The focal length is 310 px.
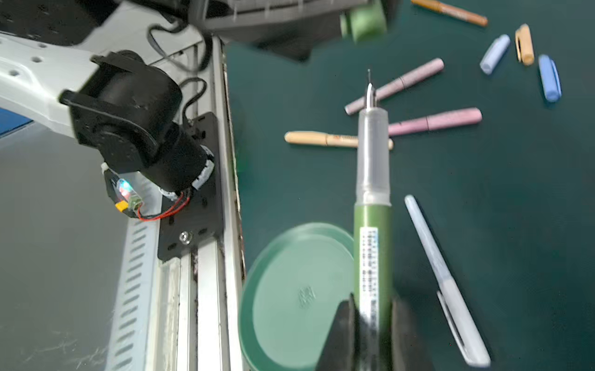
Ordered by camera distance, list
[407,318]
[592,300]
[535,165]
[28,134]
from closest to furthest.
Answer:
[407,318], [592,300], [535,165], [28,134]

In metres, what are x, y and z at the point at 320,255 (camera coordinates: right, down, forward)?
(0.016, 0.038, 0.195)

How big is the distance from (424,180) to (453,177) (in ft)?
0.095

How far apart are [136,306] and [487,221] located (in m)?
0.352

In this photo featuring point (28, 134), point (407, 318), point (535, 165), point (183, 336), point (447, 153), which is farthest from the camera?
point (28, 134)

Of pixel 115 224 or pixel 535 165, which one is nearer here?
pixel 535 165

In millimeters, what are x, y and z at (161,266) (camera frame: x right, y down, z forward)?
(-135, 76, 393)

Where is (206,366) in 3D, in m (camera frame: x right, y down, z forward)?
(-0.070, 0.141, 0.317)

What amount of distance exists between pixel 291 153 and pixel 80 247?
0.889 ft

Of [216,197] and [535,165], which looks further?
[216,197]

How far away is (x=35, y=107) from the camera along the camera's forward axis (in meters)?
0.311

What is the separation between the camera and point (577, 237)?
220 millimetres

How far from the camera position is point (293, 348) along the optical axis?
0.580 ft

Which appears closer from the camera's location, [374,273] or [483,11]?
[374,273]

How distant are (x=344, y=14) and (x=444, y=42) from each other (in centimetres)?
35.3

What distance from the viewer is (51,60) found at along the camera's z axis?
1.034ft

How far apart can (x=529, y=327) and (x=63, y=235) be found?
0.530 meters

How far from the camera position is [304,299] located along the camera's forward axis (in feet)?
0.616

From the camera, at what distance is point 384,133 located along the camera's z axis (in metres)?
0.089

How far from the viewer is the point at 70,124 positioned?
315 mm

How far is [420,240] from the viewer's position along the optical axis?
0.279m

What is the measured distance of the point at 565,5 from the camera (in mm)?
329

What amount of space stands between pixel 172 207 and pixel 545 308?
0.384 m
